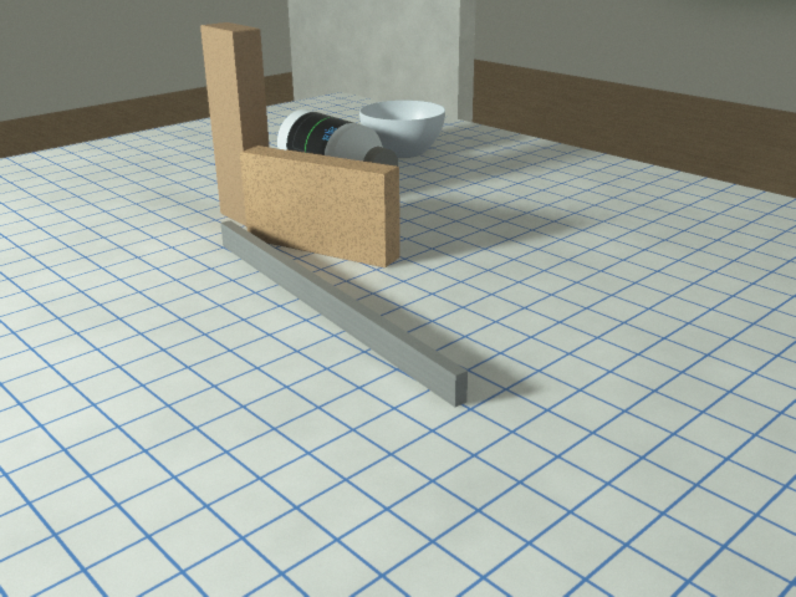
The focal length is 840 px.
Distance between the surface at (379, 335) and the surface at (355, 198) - 144 mm
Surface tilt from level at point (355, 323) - 90°
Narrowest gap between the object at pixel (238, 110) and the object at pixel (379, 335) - 32 mm
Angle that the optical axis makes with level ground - 26°
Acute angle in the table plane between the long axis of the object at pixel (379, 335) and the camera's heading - 36°
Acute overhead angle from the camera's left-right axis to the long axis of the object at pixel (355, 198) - 28°
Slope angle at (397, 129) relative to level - 79°
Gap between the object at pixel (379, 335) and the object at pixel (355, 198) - 13 mm
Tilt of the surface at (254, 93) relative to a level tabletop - 90°
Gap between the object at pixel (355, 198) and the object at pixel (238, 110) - 10 mm
